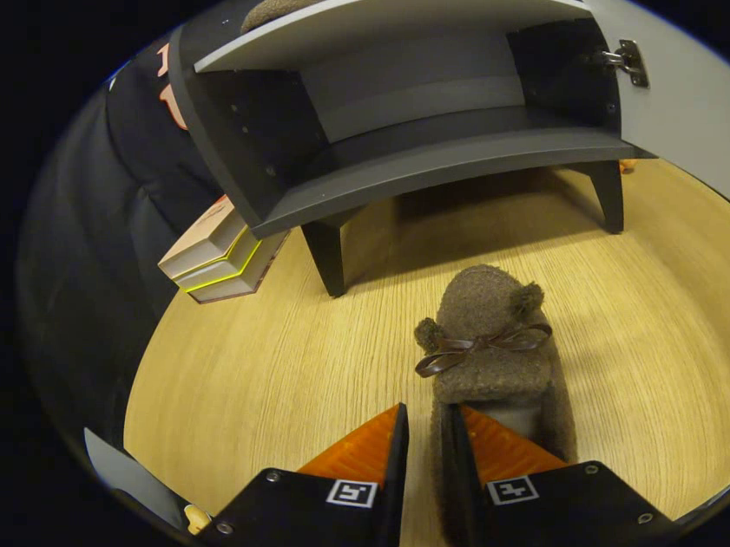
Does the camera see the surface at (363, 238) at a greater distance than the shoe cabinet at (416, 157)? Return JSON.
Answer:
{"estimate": true}
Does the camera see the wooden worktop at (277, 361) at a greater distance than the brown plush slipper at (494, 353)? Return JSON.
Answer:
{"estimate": true}
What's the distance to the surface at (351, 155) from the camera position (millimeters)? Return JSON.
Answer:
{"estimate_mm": 296}
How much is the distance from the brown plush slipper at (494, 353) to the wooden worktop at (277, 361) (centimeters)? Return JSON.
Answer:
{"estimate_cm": 21.3}
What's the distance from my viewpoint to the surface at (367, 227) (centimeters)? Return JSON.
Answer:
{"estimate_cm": 40.4}
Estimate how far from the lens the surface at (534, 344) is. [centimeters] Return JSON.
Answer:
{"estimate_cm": 11.8}
